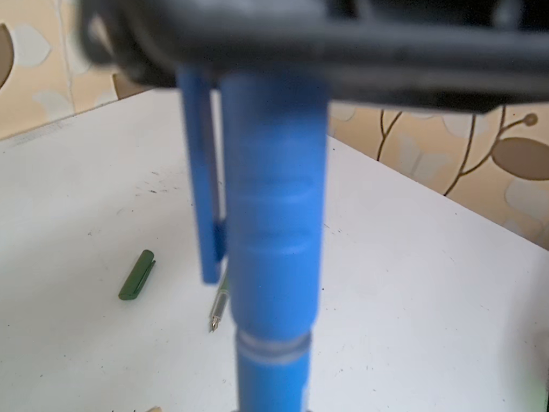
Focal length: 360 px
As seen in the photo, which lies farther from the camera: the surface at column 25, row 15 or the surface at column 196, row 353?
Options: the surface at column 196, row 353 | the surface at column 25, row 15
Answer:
the surface at column 25, row 15
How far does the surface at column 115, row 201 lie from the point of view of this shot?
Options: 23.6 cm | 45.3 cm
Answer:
45.3 cm
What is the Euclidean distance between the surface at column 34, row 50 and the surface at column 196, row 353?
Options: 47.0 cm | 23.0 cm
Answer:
47.0 cm
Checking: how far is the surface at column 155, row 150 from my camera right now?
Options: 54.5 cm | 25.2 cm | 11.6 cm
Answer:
54.5 cm
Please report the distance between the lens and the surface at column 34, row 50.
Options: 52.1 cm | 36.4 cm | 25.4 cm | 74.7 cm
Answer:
52.1 cm
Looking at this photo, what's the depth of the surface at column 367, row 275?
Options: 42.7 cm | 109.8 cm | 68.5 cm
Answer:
42.7 cm
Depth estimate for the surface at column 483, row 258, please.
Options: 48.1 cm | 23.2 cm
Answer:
48.1 cm
